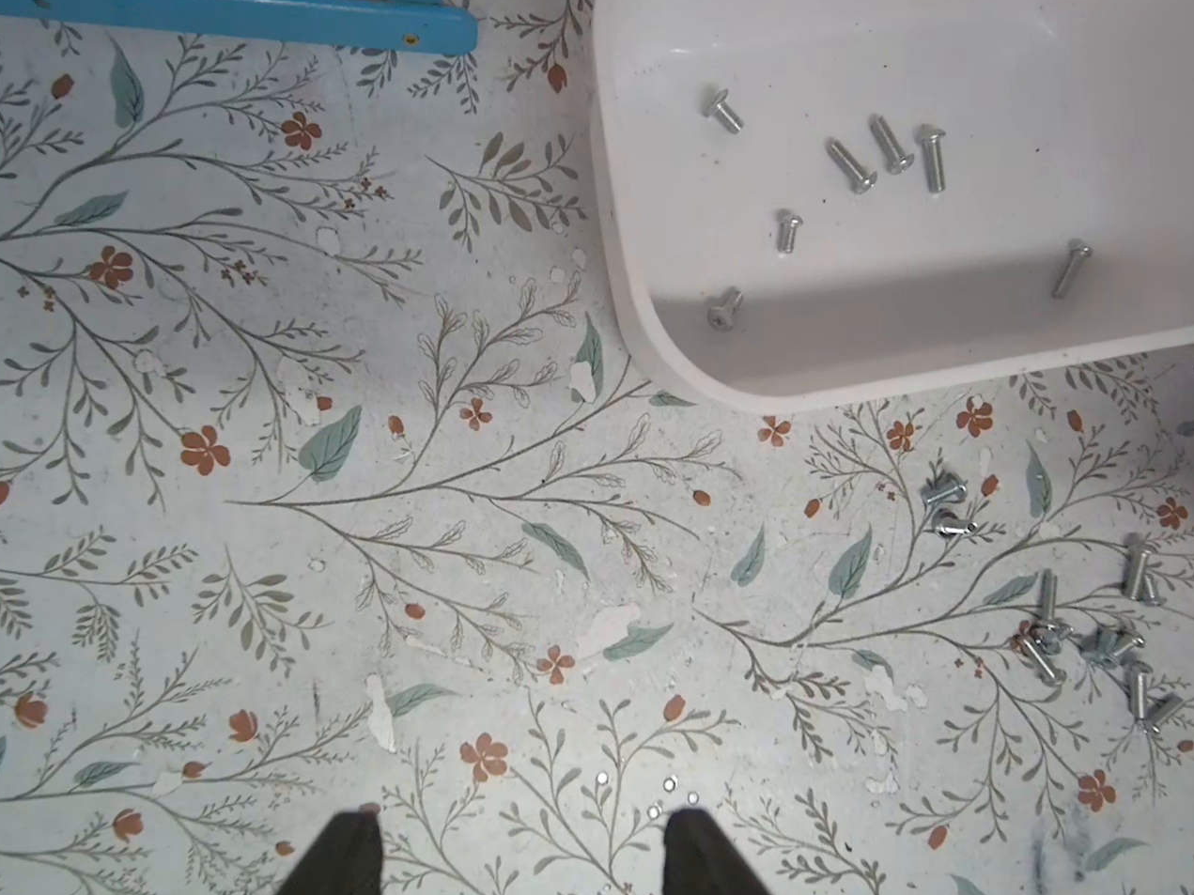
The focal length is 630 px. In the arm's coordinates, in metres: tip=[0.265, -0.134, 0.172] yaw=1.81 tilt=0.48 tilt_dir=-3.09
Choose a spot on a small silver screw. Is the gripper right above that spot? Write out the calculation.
Small silver screw: at (929, 132)
Where the gripper would land: (499, 619)
Gap right in the picture ≈ 0.182 m
Gap up in the picture ≈ 0.191 m
Picture right, in the arm's axes = (cos(yaw), sin(yaw)) = (cos(1.81), sin(1.81)) = (-0.237, 0.972)
Picture up, in the arm's axes = (-sin(yaw), cos(yaw)) = (-0.972, -0.237)
Move = gap right × picture right + gap up × picture up = 0.182 × (-0.237, 0.972) + 0.191 × (-0.972, -0.237) = (-0.229, 0.132) m
Target = tip + move = (0.265, -0.134) + (-0.229, 0.132) = (0.036, -0.002) m
Length of the move = √((-0.229)² + 0.132²) = 0.264 m
Lined up (within 0.02 m)? 0.264 ≥ 0.02, so no
